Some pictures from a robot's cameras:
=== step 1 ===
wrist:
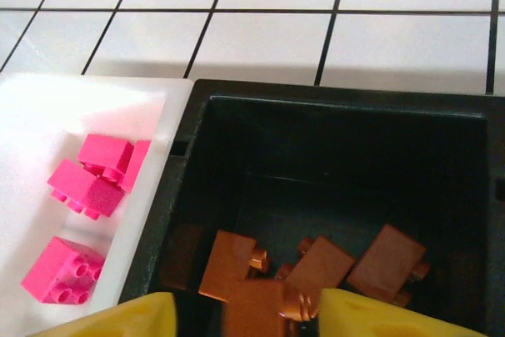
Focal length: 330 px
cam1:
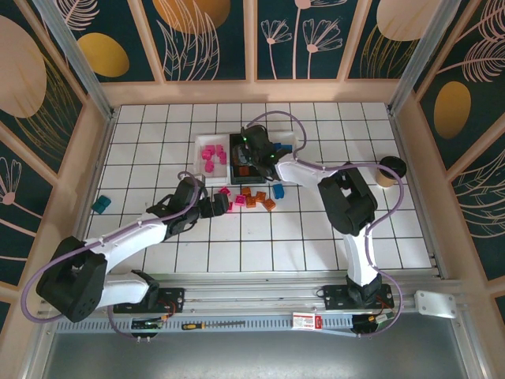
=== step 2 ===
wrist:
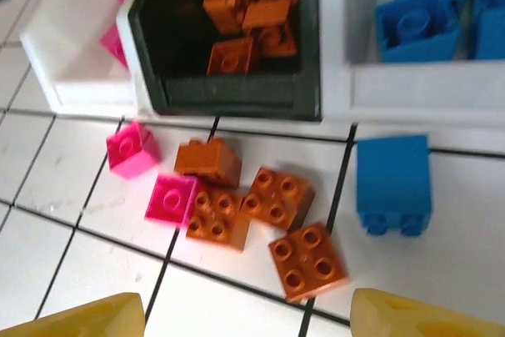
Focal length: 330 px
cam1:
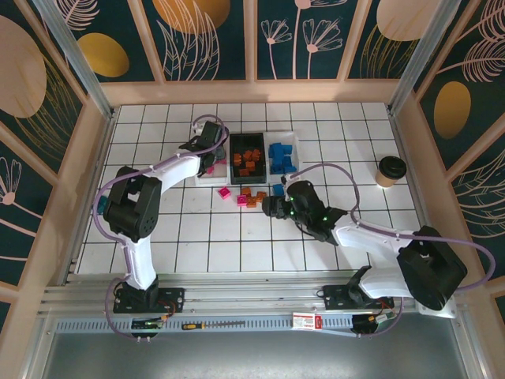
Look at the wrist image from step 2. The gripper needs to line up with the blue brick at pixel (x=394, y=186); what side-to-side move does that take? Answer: 6.9 centimetres to the right
